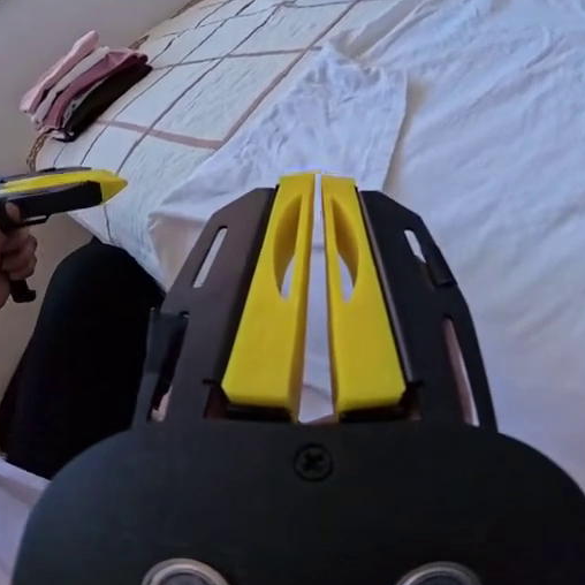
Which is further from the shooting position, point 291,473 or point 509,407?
point 509,407

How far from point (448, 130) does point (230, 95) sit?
11.82 inches

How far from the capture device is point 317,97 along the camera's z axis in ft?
0.916

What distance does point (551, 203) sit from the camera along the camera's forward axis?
0.153 m

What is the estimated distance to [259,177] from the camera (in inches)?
10.49

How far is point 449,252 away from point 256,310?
14.5 cm

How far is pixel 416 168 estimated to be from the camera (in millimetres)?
207

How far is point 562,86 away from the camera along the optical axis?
0.178 m

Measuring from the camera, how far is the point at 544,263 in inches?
5.92

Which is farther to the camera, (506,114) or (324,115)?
(324,115)

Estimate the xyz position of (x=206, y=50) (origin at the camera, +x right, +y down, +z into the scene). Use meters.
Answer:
(-0.190, -0.478, 0.522)

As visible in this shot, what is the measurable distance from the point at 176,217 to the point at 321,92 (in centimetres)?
19.4

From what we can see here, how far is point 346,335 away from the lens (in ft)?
0.237

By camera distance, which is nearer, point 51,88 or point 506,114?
point 506,114

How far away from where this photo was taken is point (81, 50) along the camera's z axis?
51.1cm

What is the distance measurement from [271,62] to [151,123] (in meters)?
0.209

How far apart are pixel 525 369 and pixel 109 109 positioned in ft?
2.624

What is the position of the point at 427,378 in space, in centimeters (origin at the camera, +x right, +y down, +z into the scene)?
(2.8, 1.9, 6.5)

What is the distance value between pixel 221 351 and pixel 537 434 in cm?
17.4

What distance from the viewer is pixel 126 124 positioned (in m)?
0.478

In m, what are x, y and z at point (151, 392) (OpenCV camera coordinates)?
(-0.031, 0.023, 0.069)

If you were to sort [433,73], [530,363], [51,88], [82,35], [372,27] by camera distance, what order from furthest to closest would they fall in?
[82,35]
[51,88]
[372,27]
[433,73]
[530,363]

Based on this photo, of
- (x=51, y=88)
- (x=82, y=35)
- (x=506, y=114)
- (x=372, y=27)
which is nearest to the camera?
(x=506, y=114)
